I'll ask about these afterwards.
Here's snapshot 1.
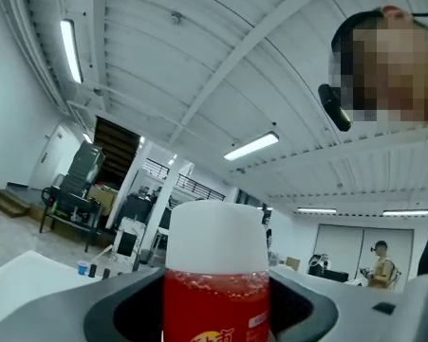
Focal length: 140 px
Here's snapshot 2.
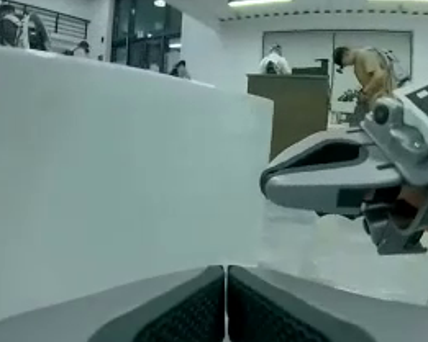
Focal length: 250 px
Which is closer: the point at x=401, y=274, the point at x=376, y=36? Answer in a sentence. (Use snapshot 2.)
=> The closer one is the point at x=401, y=274.
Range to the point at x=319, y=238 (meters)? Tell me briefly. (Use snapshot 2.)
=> 1.14 m from the camera.
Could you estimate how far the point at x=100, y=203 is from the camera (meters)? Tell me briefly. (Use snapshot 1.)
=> Depth: 2.37 m.
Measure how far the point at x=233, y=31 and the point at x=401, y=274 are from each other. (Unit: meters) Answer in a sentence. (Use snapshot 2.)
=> My estimate is 5.16 m.
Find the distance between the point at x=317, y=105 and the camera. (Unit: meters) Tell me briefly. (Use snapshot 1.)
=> About 1.56 m.
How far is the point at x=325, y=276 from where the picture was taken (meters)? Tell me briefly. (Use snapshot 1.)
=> Looks like 1.59 m.
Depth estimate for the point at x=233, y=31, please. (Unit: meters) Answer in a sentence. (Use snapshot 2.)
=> The camera is 4.70 m from the point at x=233, y=31.
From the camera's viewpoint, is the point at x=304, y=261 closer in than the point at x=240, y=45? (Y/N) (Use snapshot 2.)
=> Y
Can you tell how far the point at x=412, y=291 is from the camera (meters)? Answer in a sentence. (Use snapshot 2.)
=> It's roughly 0.68 m from the lens.
